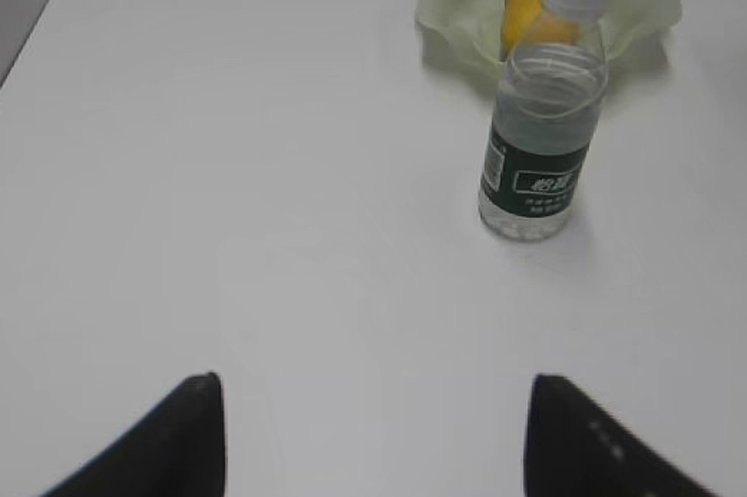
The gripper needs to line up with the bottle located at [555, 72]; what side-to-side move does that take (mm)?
Right 97 mm
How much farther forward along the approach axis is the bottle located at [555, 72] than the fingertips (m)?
0.269 m
